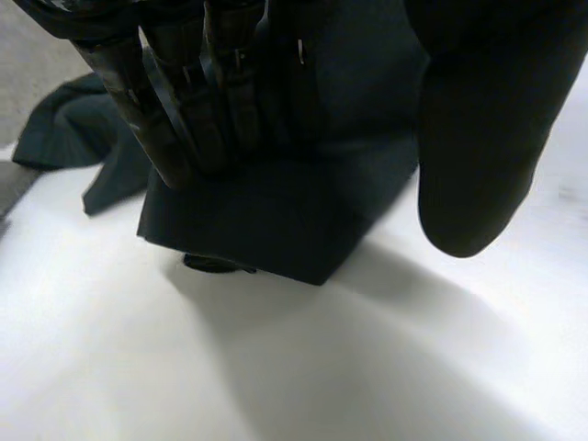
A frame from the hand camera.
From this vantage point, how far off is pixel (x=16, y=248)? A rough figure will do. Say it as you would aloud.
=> Eleven inches.
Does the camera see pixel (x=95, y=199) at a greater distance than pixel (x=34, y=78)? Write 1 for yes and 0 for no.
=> 0
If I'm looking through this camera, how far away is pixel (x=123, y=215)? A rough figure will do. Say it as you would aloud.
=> Eleven inches.
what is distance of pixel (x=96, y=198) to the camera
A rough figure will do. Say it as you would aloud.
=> Twelve inches.
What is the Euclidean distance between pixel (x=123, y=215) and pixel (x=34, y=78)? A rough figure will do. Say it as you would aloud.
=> Seventeen inches.
